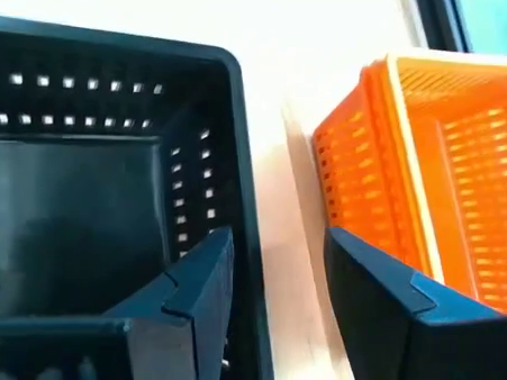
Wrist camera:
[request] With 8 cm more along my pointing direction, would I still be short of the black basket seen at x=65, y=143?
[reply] No.
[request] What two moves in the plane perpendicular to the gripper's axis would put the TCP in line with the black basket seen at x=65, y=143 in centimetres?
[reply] left by 8.6 and up by 1.7
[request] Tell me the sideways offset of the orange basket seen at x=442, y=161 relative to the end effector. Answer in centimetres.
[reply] right by 11.4
